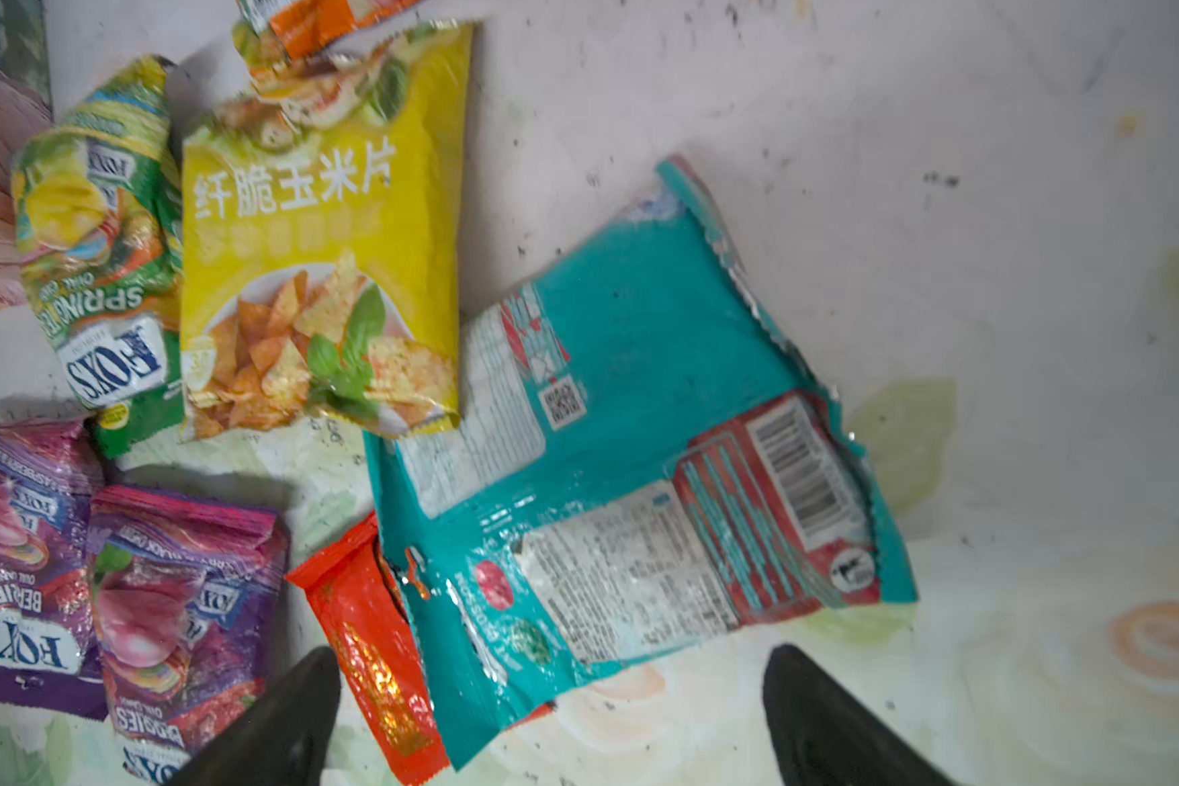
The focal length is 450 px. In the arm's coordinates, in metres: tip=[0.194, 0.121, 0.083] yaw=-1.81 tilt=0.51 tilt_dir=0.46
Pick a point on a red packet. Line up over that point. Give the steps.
Red packet: at (376, 635)
Spot straight below the gripper: (609, 573)
Error right in the picture ~ -0.100 m
Error up in the picture ~ -0.044 m
Picture right, in the arm's axes = (cos(yaw), sin(yaw)) = (cos(-1.81), sin(-1.81)) = (-0.237, -0.972)
Picture up, in the arm's axes = (-sin(yaw), cos(yaw)) = (0.972, -0.237)
Move = error right * picture right + error up * picture up = -0.100 * (-0.237, -0.972) + (-0.044) * (0.972, -0.237) = (-0.019, 0.108) m
New position = tip + move = (0.194, 0.121) + (-0.019, 0.108) = (0.175, 0.229) m
Length of the move = sqrt((-0.019)**2 + 0.108**2) = 0.110 m
Lined up before moving (within 0.02 m)? 0.110 >= 0.02, so no
